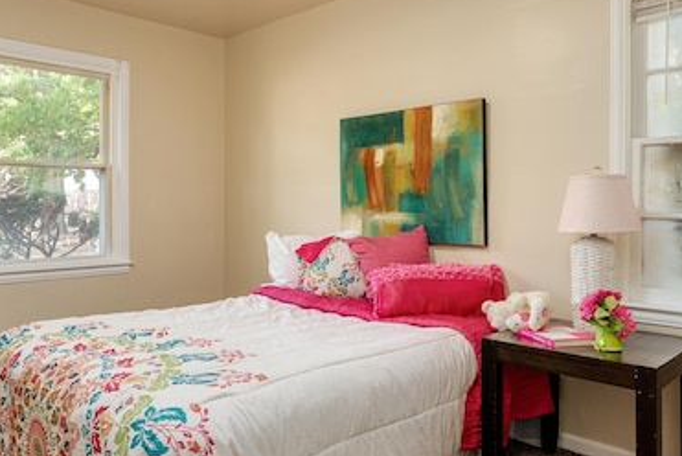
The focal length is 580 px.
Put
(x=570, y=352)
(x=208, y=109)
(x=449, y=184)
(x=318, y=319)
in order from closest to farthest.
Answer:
(x=570, y=352) → (x=318, y=319) → (x=449, y=184) → (x=208, y=109)

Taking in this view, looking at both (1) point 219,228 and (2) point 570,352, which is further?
(1) point 219,228

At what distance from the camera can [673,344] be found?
2247 mm

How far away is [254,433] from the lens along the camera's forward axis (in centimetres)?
156

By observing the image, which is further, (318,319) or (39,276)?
(39,276)

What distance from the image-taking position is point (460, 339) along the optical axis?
2.38 meters

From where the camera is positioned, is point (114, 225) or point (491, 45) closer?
point (491, 45)

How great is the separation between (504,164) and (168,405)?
2.08 metres

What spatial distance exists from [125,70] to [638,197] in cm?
330

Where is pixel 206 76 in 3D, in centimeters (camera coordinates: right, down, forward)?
(-107, -120, 450)

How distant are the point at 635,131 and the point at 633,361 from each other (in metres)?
1.10

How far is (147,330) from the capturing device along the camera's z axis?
232cm

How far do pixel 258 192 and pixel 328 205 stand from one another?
76 centimetres

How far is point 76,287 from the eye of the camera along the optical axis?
150 inches

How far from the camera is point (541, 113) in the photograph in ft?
9.23

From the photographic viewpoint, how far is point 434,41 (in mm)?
3228

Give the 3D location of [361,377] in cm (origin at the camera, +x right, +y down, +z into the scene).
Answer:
(6, 49, 189)

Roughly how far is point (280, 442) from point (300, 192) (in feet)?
8.42

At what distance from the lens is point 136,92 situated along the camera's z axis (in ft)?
13.4

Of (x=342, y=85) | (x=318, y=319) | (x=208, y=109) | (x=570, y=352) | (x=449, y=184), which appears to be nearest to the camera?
(x=570, y=352)

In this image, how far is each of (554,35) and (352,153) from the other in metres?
1.34

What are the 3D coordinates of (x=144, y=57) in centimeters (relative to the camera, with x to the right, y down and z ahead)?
(-143, -123, 411)

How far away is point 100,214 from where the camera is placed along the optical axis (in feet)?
13.1
